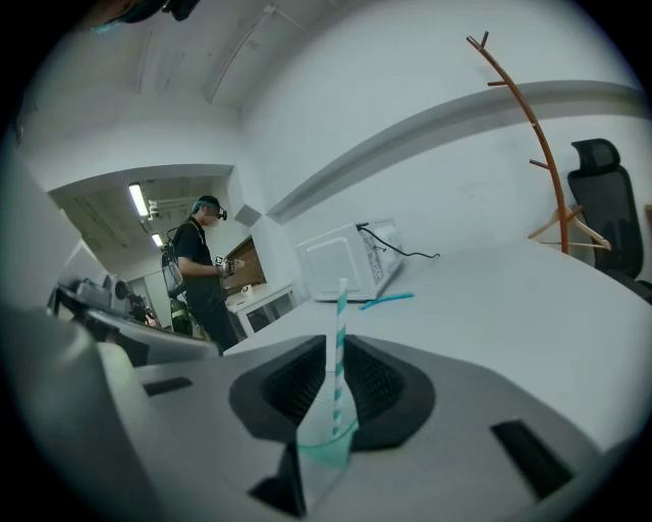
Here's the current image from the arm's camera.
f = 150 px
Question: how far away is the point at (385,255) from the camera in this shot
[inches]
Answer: 21.0 in

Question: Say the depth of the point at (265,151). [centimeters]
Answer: 123.9 cm

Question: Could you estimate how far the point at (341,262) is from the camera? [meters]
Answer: 0.481 m

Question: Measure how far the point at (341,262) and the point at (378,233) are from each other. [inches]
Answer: 6.8 in

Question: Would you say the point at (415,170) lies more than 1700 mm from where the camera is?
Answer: no

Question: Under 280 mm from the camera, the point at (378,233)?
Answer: no

